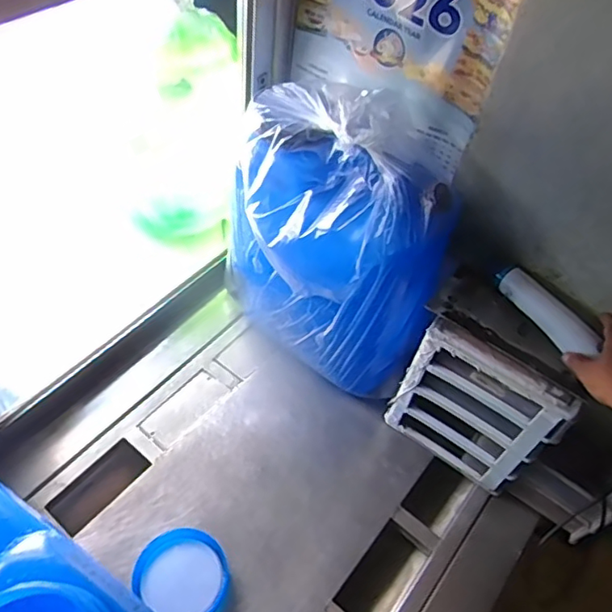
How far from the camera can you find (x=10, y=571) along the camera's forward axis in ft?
1.364

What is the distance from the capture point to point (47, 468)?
880mm

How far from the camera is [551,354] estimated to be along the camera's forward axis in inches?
30.52

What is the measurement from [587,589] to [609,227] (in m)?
1.137

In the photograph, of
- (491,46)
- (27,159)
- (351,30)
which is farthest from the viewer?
(27,159)

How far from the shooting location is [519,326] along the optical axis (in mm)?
803

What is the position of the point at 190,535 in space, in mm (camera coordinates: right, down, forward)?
(-167, 333, 812)

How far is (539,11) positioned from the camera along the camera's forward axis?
2.056 feet

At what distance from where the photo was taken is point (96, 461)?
89.9cm

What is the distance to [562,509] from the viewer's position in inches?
34.38

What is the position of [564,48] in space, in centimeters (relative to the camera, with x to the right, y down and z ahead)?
(28.6, -28.5, 61.9)

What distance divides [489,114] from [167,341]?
0.681 m

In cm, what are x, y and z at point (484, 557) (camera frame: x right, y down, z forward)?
(27.3, 38.6, 86.0)

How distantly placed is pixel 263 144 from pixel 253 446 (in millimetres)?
486

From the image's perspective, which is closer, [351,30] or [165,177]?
[351,30]

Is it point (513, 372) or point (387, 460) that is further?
point (387, 460)

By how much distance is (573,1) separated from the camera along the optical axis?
0.584 m

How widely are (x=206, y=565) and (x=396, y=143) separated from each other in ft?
2.113

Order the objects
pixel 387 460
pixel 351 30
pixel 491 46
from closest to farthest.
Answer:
pixel 491 46, pixel 351 30, pixel 387 460

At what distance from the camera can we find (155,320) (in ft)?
3.377

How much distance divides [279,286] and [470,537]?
49.4 centimetres

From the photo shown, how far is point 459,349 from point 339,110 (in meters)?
0.368

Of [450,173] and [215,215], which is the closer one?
[450,173]
